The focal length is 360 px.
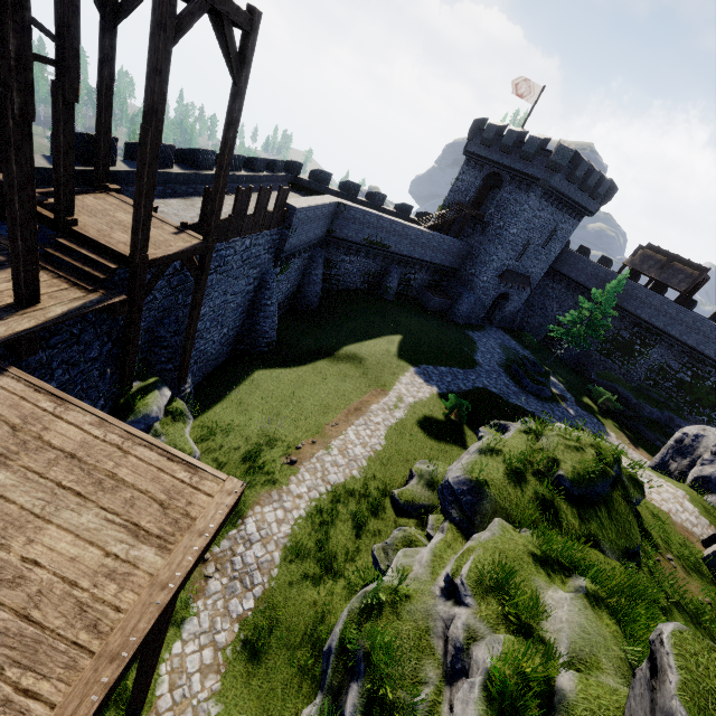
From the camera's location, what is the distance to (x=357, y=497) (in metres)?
13.6

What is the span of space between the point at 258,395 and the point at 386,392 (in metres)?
7.22

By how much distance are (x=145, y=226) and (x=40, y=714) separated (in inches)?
335

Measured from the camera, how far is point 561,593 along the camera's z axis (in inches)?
291

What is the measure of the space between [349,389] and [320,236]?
472 inches

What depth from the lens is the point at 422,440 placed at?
18.0 meters

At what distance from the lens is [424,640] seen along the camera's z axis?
7.01 metres

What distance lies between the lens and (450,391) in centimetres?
2358

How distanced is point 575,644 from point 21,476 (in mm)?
8967

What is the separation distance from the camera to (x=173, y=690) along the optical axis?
7891 mm

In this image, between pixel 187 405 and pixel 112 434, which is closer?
pixel 112 434

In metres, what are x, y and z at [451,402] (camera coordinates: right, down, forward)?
(5.52, 2.61, 21.14)

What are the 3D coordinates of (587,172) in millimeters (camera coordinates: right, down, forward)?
(20610, -16598, 32094)

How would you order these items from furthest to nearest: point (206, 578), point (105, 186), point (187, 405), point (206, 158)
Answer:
point (206, 158) > point (187, 405) > point (105, 186) > point (206, 578)

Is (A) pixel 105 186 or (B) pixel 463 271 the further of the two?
(B) pixel 463 271

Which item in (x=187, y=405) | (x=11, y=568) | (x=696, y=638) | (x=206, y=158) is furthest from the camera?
(x=206, y=158)

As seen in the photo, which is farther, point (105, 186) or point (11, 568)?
point (105, 186)

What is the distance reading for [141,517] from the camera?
15.8ft

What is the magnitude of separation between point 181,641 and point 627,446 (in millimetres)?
32135

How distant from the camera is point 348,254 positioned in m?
30.0

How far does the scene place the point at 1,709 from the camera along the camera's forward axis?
3.14m

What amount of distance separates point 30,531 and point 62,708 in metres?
1.90

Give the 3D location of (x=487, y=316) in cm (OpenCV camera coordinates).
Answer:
(1489, -483, 4125)
